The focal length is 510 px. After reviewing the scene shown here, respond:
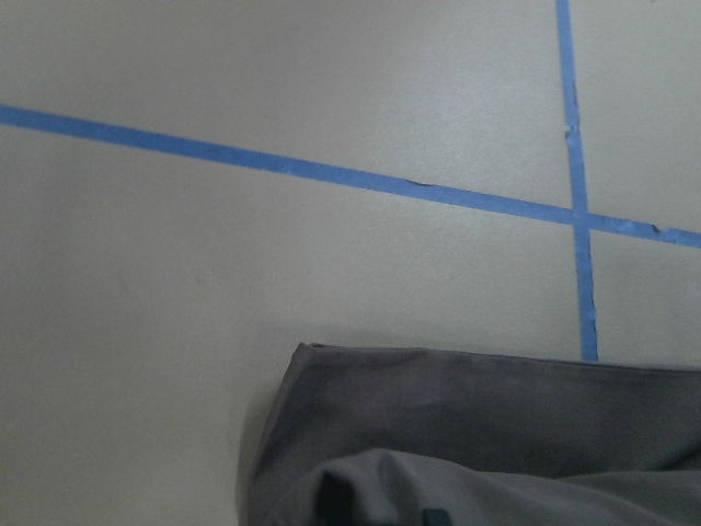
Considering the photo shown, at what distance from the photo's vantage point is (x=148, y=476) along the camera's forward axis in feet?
0.679

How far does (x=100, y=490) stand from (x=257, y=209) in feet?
0.455

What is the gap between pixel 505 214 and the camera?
0.280 metres

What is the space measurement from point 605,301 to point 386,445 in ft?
0.472

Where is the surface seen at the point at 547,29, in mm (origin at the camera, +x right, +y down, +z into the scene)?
(128, -155, 332)

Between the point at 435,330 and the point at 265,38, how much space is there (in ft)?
0.613

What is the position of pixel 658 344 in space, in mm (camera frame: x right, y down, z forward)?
(165, 42, 273)

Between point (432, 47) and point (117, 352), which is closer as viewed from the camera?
point (117, 352)

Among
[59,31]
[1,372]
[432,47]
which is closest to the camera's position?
[1,372]

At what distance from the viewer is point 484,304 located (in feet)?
0.854

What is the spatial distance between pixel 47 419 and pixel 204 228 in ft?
0.340

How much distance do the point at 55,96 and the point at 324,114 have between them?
135 mm

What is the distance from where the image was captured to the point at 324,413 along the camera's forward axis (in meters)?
0.224

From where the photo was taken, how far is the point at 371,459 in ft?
0.642

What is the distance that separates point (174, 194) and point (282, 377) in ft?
0.336

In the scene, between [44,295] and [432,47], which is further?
[432,47]

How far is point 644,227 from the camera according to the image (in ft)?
0.970

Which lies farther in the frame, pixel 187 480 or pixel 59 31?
pixel 59 31

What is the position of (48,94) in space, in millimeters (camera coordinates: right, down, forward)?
(-150, -85, 252)

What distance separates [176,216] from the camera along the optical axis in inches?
9.61

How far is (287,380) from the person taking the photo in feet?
0.736

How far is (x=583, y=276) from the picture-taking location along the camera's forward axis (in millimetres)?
277

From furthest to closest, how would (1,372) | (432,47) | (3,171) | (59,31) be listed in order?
(432,47) → (59,31) → (3,171) → (1,372)
